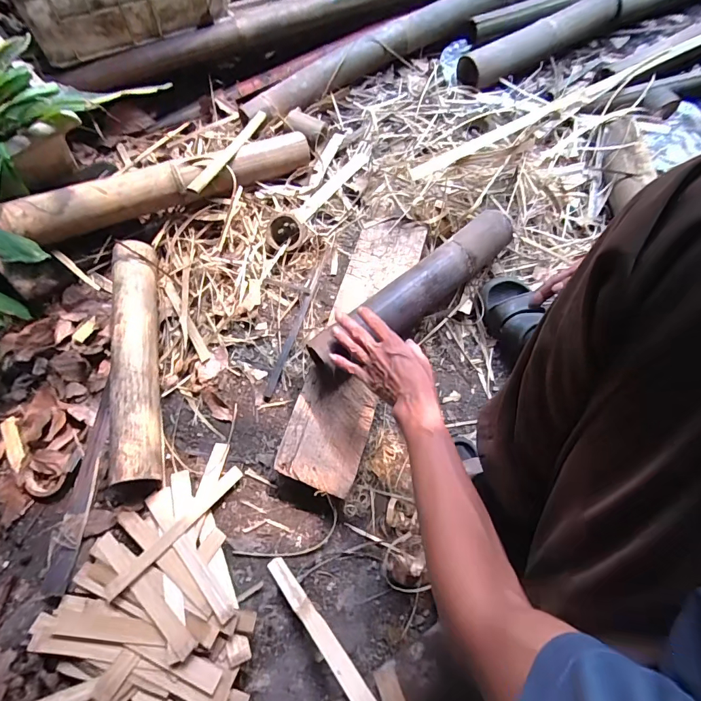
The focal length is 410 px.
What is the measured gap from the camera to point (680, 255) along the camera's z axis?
0.215m

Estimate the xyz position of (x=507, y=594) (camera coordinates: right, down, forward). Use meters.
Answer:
(0.119, 0.184, 0.311)

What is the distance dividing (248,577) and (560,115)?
3.414 ft

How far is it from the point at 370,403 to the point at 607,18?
45.84 inches

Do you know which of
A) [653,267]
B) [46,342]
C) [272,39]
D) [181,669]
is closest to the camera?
[653,267]

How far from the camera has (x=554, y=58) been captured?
96.0 cm

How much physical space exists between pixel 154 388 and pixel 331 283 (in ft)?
1.195

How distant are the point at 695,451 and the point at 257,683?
57.8 centimetres

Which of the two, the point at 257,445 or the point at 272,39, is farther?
the point at 272,39

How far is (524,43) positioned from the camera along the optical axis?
943mm

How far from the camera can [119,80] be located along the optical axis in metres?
0.890

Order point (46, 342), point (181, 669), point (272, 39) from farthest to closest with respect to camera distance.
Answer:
point (272, 39), point (46, 342), point (181, 669)

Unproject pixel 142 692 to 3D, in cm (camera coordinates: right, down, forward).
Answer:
(-25.9, 42.6, 51.3)

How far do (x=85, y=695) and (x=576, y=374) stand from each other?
679 mm

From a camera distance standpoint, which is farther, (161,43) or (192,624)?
(161,43)

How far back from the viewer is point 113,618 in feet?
1.806

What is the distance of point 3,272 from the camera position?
712mm

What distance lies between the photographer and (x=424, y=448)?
42.5 cm

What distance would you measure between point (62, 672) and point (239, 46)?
47.92 inches

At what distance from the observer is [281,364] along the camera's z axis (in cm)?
71.7

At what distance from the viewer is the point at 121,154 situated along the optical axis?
3.063 feet

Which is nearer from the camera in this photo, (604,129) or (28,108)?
(28,108)

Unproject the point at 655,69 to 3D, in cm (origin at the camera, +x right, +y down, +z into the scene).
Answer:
(68.0, -62.6, 91.7)
